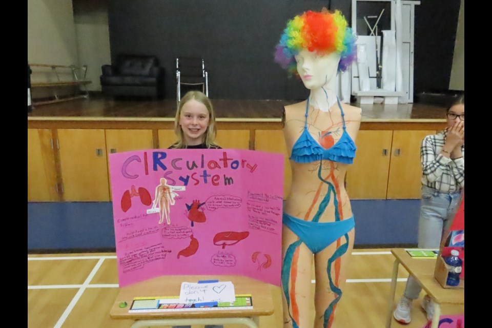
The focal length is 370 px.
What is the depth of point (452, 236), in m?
1.405
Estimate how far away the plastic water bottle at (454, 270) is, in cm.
137.4
